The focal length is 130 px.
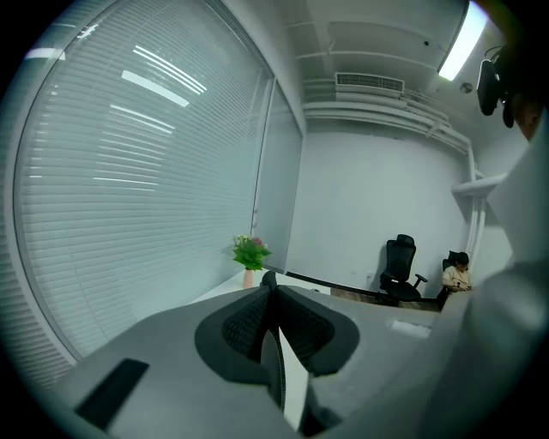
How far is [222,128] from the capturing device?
1.859ft

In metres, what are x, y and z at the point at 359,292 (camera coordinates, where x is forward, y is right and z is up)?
(1.872, 1.489, -1.311)

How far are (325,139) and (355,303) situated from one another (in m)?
2.54

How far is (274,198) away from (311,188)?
3.370 ft

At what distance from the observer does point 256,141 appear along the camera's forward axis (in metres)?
0.84

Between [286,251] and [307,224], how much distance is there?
571mm

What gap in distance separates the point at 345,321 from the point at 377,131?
287.7cm

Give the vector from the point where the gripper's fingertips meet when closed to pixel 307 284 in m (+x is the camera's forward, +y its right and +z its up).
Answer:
(0.696, 0.208, -0.389)

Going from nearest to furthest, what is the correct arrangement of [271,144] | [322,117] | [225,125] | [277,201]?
[225,125], [271,144], [277,201], [322,117]

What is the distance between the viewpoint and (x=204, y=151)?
51.1 centimetres

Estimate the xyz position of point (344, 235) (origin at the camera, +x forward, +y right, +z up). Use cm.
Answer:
(193.6, 111.0, -26.8)

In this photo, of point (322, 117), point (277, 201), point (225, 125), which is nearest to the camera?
point (225, 125)

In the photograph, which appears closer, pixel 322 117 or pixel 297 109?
pixel 297 109

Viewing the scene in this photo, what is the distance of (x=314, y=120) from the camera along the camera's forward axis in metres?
2.04

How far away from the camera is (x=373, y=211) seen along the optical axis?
1773mm

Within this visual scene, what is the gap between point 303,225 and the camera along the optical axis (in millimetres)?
2122

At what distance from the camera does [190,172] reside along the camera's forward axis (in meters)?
0.47

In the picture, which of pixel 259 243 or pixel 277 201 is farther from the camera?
pixel 277 201

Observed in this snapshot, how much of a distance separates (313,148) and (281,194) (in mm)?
1262

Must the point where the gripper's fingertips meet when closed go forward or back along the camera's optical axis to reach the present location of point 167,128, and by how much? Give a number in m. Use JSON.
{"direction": "forward", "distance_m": 0.225}

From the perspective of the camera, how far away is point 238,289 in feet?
2.19

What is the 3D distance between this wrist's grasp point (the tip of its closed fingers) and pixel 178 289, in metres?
0.63

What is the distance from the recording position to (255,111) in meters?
0.76

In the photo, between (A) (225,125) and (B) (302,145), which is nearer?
(A) (225,125)

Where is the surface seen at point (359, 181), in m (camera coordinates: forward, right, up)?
(1.824, 1.352, 0.602)

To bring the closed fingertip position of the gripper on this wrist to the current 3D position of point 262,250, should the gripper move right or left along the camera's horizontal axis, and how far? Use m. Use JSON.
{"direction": "left", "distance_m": 0.076}

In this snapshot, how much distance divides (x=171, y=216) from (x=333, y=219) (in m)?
2.05
